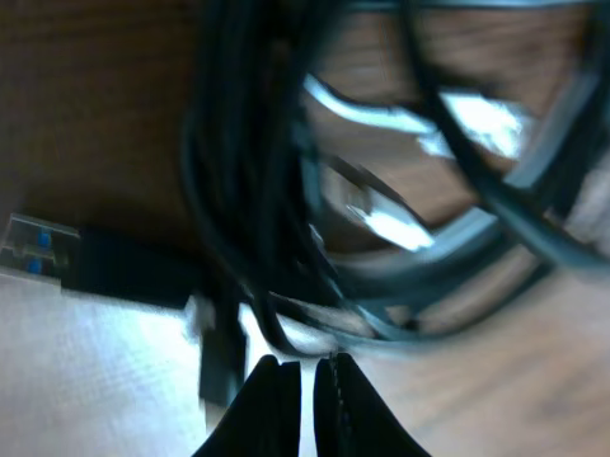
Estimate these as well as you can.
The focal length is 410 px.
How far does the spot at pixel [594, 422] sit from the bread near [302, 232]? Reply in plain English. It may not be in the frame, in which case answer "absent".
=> absent
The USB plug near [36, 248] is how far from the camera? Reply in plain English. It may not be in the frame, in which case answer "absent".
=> Roughly 83 mm.
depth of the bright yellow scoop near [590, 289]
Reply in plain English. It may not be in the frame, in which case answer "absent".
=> absent
